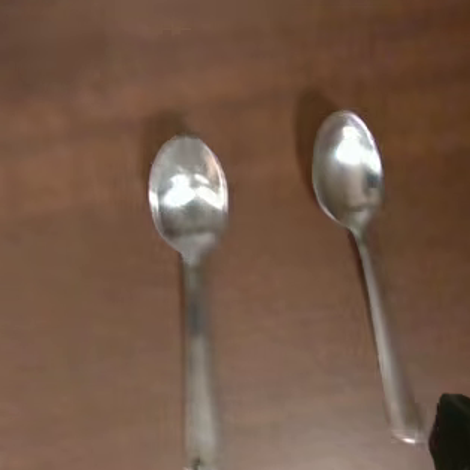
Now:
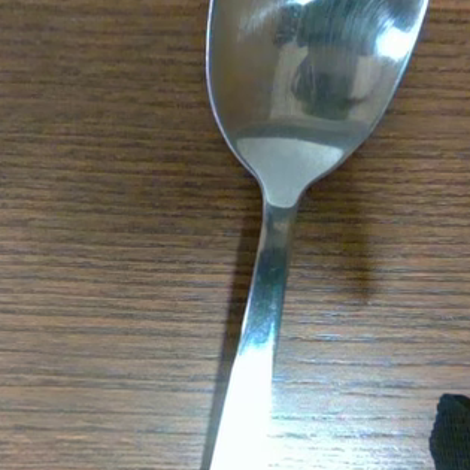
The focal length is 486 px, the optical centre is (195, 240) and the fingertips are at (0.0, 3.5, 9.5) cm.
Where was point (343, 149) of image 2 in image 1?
[210, 233]
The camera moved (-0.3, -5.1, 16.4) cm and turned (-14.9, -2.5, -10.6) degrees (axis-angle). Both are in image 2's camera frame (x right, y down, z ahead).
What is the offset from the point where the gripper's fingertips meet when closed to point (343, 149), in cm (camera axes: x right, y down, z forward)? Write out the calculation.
Same point in image 1: (210, 233)
Lens distortion: small
Corrected for the turn = (210, 233) rotated by (14.9, 2.5, 10.6) degrees = (245, 109)
Shift in x = 245 - 343 = -98 px
Pixels from centre = 245 - 195 = 50 px
Depth = (focal length × move right - pixels from centre × move ahead) / shift = (486 × (-0.3) - 50 × 16.4) / (-98) = (-145.8 - 820) / (-98) = -965.8 / (-98) = 9.9 cm
Right of the camera = (x - centre x) × depth / focal length = (343 - 195) × 9.9 / 486 = 3.0 cm
Down from the camera = (y - centre y) × depth / focal length = (149 - 240) × 9.9 / 486 = -1.9 cm
From the fingertips = (right, down, depth) - fingertips = (3.0, -1.9, 9.9) - (0.0, 3.5, 9.5) = (3.0, -5.4, 0.4) cm
Would the fingertips close on that exact spot? no
